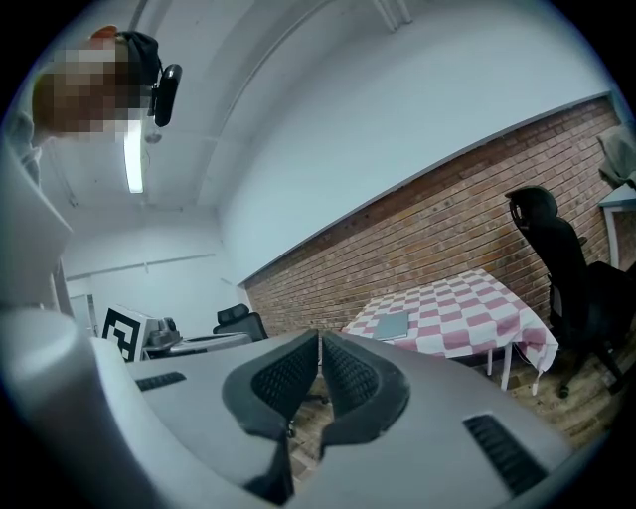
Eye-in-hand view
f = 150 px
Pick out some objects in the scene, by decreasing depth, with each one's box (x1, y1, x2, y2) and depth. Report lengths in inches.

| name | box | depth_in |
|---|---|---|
| black office chair | [213, 304, 268, 341] | 56.8 |
| gray laptop | [373, 311, 408, 340] | 22.8 |

